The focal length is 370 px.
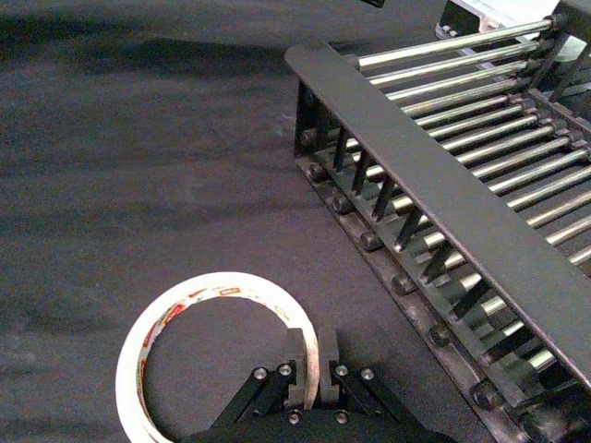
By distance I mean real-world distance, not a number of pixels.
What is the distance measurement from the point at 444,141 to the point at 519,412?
0.204m

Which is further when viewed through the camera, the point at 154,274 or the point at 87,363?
the point at 154,274

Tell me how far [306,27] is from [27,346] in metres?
0.409

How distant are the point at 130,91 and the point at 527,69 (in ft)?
1.124

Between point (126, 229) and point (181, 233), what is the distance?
0.114ft

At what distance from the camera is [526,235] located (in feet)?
0.409

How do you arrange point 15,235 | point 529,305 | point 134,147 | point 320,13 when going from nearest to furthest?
point 529,305 → point 15,235 → point 134,147 → point 320,13

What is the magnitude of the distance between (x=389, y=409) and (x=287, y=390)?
0.040 m

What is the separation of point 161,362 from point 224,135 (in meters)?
0.179

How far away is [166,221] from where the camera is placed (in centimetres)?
23.1

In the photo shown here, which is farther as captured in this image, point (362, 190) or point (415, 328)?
point (362, 190)

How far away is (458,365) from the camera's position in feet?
0.584

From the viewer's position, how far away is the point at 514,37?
0.873 ft

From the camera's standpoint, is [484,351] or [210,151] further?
[210,151]

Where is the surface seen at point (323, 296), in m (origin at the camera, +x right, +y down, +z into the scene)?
(0.014, 0.039, 0.204)

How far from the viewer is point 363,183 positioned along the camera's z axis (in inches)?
8.71

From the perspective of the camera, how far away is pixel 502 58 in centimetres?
28.1

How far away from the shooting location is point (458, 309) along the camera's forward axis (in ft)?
0.560

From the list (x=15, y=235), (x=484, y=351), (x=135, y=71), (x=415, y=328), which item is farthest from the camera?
(x=135, y=71)

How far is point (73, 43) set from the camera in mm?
369

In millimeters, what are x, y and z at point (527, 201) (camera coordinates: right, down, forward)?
(154, -17, 242)

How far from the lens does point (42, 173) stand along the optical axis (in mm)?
251

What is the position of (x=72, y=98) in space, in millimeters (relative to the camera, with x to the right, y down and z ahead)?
(-193, -110, 309)
